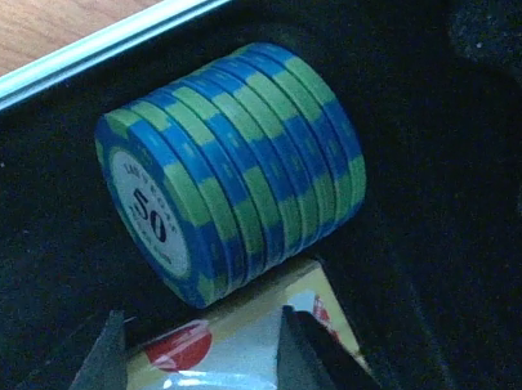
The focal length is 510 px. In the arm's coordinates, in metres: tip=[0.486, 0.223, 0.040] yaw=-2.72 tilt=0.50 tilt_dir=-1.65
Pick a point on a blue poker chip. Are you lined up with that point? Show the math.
Blue poker chip: pixel (161, 207)
Going straight down, the gripper lands at: (197, 332)
Offset right in the picture ≈ -0.008 m
Offset up in the picture ≈ 0.026 m
Picture right, in the arm's axes = (cos(yaw), sin(yaw)) = (cos(-2.72), sin(-2.72)) = (-0.912, -0.409)
Picture up, in the arm's axes = (-sin(yaw), cos(yaw)) = (0.409, -0.912)
Move = offset right · picture right + offset up · picture up = -0.008 · (-0.912, -0.409) + 0.026 · (0.409, -0.912) = (0.018, -0.020) m
New position = tip + move = (0.486, 0.223) + (0.018, -0.020) = (0.504, 0.203) m
Length of the move = √(0.018² + (-0.020)²) = 0.027 m
Lined up (within 0.02 m)? 0.027 ≥ 0.02, so no
